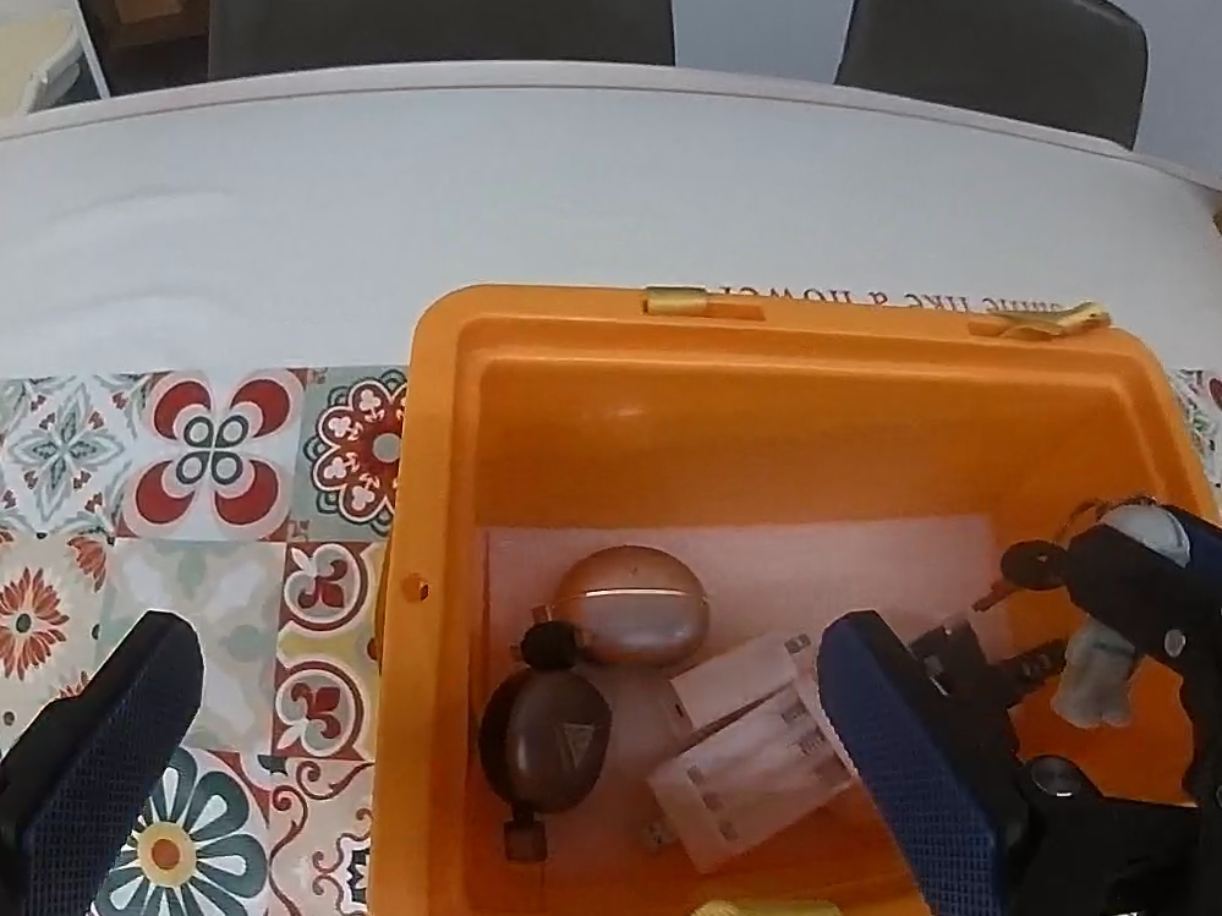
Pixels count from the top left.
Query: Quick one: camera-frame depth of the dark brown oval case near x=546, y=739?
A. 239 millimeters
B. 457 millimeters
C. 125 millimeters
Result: A.
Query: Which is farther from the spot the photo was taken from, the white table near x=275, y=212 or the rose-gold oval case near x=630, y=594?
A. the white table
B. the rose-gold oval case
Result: A.
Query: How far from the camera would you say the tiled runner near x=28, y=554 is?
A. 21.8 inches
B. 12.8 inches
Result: B.
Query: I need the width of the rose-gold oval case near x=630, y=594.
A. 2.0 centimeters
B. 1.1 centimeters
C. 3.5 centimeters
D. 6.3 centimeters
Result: D.
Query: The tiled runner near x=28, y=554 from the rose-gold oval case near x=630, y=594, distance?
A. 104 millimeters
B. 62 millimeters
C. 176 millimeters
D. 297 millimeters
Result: D.
